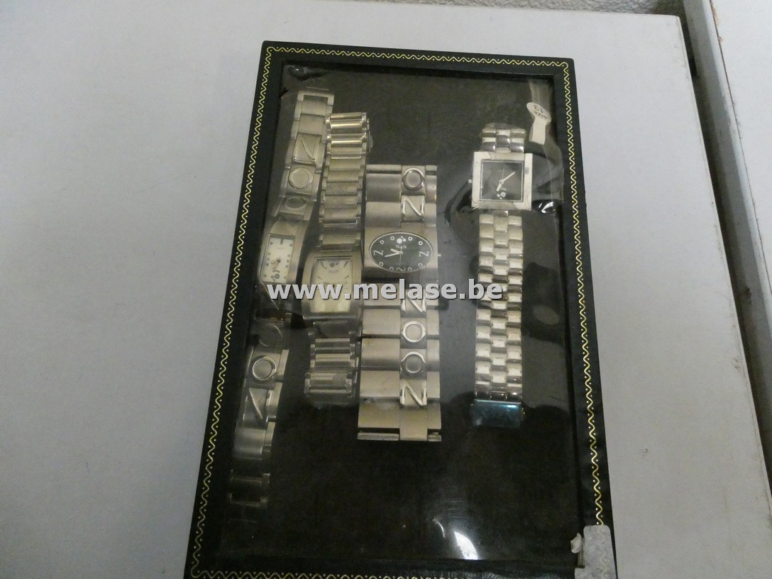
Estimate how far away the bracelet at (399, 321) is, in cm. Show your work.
Endpoints: (399, 166), (398, 441)
Real span ≈ 11.6 cm
Apparent span = √((399 − 398)² + (441 − 166)²) = 275 px
Focal length ≈ 540 px
Distance from the camera = focal length × real span ÷ apparent span = 540 × 11.6 ÷ 275 = 22.8 cm
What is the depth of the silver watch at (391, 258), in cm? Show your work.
Endpoints: (399, 166), (398, 441)
Real span ≈ 11.6 cm
Apparent span = √((399 − 398)² + (441 − 166)²) = 275 px
Distance from the camera = focal length × real span ÷ apparent span = 540 × 11.6 ÷ 275 = 22.8 cm
